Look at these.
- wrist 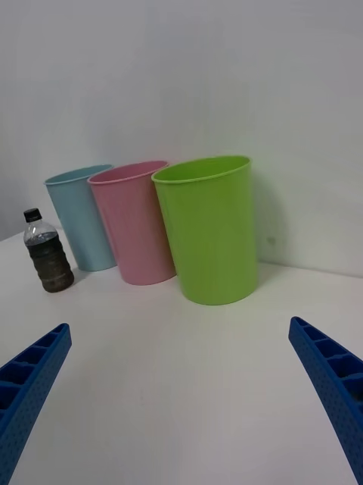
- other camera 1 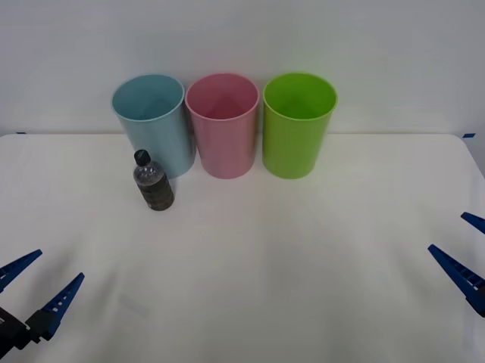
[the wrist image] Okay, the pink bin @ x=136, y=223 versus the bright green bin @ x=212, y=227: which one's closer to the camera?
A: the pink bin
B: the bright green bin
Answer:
B: the bright green bin
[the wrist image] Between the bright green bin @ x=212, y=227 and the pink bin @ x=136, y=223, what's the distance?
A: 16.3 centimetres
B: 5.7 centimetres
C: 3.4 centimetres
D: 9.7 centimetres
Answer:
A: 16.3 centimetres
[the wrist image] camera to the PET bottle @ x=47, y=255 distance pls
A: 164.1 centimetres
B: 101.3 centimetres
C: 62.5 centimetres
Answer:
C: 62.5 centimetres
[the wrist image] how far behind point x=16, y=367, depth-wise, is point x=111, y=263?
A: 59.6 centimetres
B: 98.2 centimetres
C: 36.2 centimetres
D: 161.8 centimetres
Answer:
A: 59.6 centimetres
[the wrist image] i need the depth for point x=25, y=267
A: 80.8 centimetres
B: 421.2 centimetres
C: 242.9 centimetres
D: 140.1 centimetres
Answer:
A: 80.8 centimetres
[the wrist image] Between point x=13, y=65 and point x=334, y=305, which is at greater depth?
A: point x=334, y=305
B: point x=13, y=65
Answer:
B: point x=13, y=65
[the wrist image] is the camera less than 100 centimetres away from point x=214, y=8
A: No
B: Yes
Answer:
B: Yes
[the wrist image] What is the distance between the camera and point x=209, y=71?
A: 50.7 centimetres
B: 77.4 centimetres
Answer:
A: 50.7 centimetres
